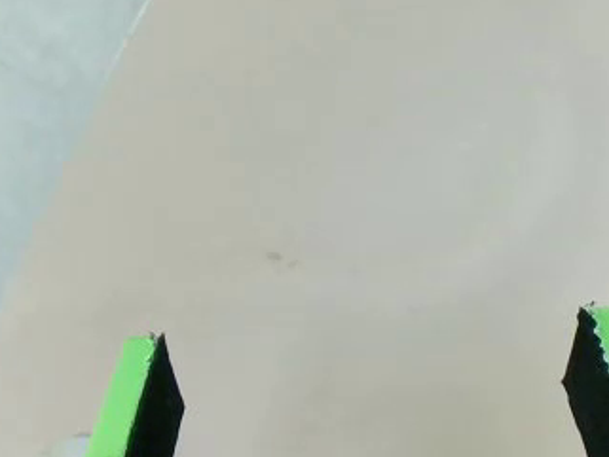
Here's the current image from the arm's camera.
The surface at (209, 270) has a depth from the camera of 44.2 cm.
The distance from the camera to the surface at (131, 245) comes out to 45.7 cm.
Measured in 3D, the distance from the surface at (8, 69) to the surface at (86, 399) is 136.4 cm.
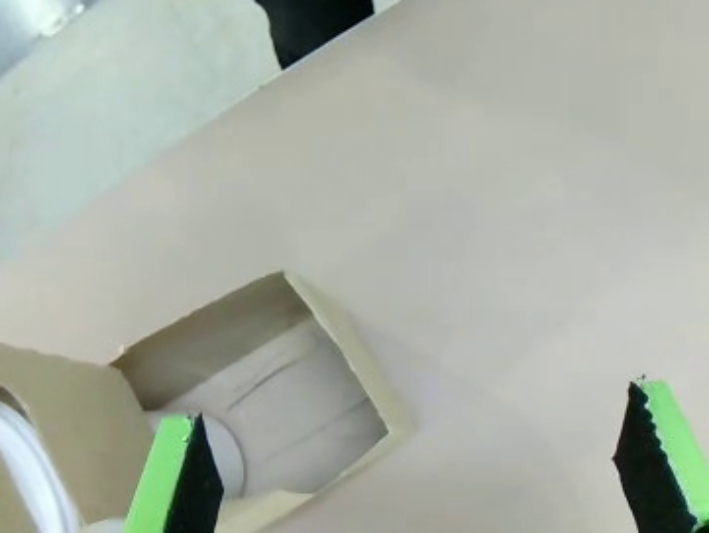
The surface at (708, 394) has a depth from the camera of 33.0 cm.
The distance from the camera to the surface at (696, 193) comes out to 35.7 cm.
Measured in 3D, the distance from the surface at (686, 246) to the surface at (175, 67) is 138.9 cm.
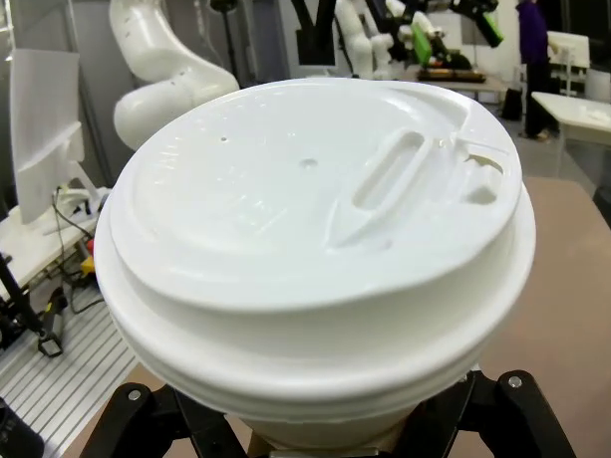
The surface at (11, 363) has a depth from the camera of 54.0 cm.
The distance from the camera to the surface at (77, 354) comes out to 56.5 cm.
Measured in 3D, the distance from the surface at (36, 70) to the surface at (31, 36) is 296.2 cm.
